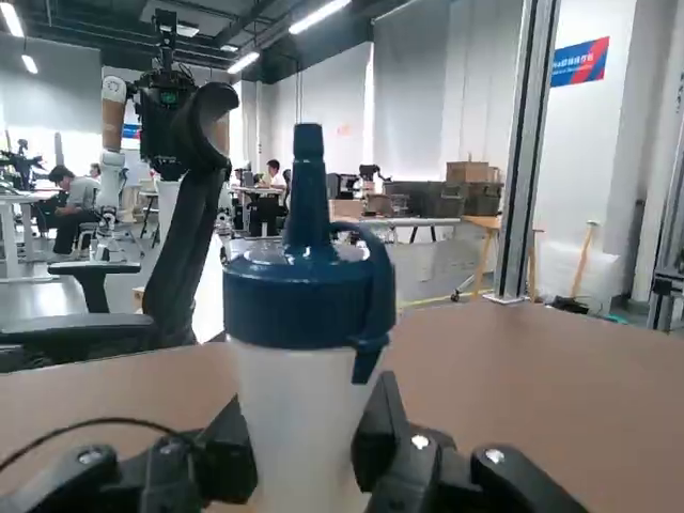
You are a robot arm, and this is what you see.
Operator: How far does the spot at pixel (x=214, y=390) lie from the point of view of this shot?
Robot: 37 centimeters.
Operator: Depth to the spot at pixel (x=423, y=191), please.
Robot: 257 centimeters.
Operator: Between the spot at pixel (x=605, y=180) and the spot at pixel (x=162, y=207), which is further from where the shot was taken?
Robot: The spot at pixel (x=605, y=180).
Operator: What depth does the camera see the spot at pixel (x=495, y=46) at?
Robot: 413 centimeters.
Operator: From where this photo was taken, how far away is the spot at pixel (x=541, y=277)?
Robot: 340 centimeters.
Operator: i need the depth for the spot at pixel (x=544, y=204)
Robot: 347 centimeters.
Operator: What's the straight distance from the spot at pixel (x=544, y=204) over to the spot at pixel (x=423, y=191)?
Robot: 150 centimeters.
